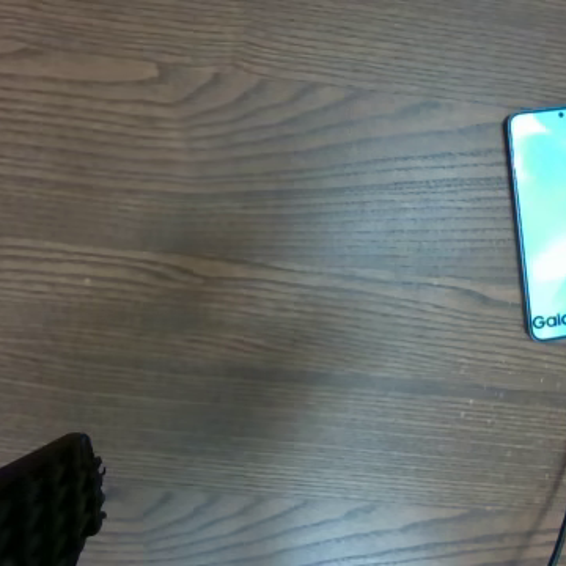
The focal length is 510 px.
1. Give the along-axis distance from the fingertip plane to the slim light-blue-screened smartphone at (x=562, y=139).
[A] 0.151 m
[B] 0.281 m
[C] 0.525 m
[B]
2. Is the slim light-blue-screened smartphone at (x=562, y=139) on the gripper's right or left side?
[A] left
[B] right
[B]
